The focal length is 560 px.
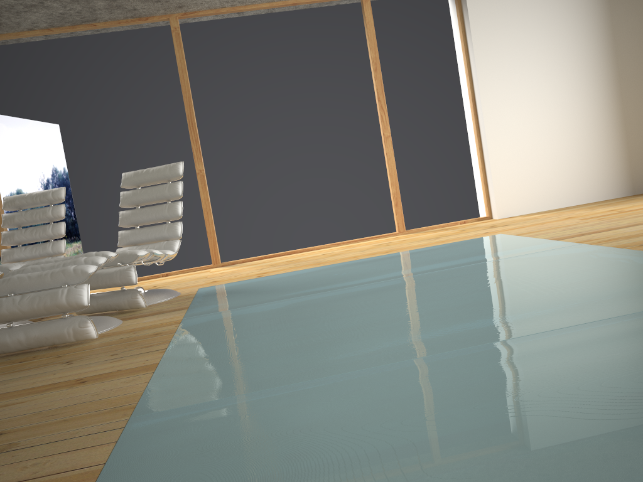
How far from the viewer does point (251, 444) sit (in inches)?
53.0

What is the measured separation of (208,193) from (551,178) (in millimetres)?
3475

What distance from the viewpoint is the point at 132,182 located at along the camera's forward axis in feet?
14.2

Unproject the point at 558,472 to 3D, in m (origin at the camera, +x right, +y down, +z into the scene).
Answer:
(0.43, 0.45, 1.02)

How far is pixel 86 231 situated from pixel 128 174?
1.22 m

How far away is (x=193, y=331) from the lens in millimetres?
2708

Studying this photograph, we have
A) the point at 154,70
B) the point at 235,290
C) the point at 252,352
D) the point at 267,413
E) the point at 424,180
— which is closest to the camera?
the point at 267,413

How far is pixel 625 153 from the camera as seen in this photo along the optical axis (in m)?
5.82

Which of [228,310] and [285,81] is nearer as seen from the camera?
[228,310]

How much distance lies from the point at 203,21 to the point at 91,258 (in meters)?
3.09

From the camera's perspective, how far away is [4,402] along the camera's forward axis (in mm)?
2034

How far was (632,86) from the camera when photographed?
5802 mm

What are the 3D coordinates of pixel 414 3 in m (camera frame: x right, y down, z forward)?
(0.93, -2.23, 5.60)

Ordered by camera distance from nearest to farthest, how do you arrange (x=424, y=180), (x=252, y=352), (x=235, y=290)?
(x=252, y=352) → (x=235, y=290) → (x=424, y=180)

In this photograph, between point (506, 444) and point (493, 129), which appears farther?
point (493, 129)

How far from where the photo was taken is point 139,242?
4.20m

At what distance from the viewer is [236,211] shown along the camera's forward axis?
544 cm

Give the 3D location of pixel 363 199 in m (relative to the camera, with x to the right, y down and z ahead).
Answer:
(0.43, -0.25, 5.61)

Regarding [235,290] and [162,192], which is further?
[162,192]

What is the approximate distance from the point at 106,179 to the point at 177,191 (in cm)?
145

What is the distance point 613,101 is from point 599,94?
18 centimetres

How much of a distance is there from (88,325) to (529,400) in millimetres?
2234

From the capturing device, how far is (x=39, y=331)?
2.80 meters
